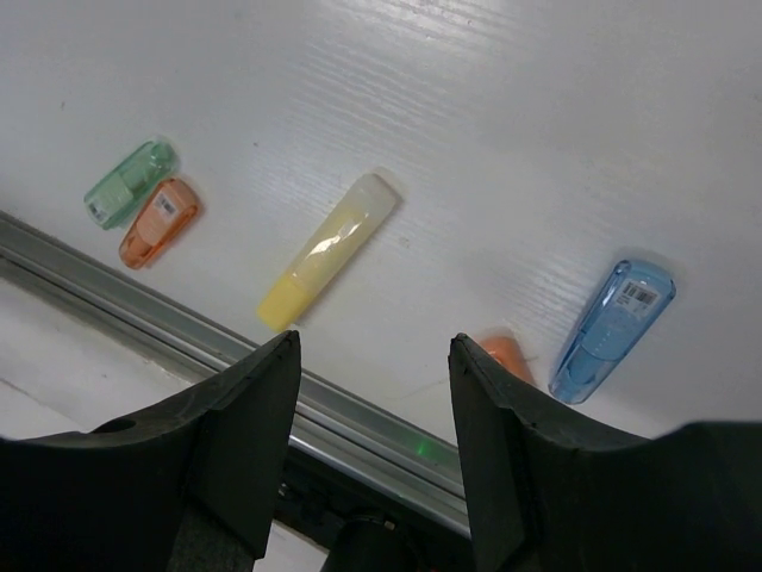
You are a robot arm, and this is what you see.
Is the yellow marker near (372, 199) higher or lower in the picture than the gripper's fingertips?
higher

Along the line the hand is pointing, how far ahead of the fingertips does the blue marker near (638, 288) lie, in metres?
0.049 m

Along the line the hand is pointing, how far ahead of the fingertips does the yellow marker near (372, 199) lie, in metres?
0.106 m

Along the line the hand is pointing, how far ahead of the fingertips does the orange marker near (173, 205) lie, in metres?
0.135 m

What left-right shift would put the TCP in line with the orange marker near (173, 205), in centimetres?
12.8 cm left

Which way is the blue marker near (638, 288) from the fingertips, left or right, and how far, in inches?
4.5 in right

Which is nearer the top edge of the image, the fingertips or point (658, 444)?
the fingertips

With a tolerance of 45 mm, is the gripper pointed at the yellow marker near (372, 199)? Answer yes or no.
yes

